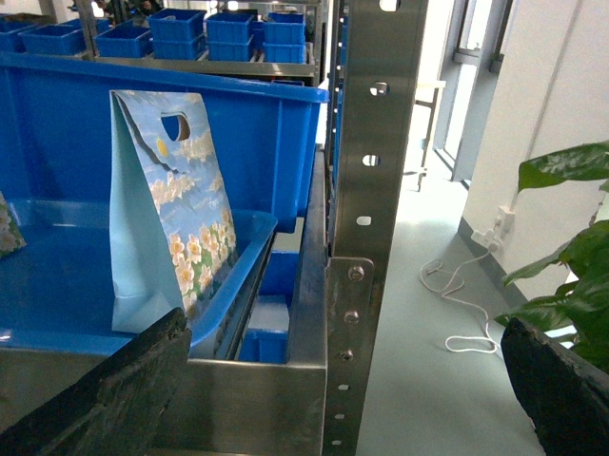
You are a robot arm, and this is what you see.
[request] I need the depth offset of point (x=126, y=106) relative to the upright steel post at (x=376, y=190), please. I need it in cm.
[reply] -7.8 centimeters.
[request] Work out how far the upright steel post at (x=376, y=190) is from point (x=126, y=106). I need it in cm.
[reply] 16.5 centimeters.
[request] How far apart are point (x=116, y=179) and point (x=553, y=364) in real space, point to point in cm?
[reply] 20.8 centimeters.
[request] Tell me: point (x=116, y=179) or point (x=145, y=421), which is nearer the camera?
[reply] Point (x=145, y=421).
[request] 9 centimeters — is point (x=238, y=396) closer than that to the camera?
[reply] No.
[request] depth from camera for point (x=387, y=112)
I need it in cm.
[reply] 24.7 centimeters.
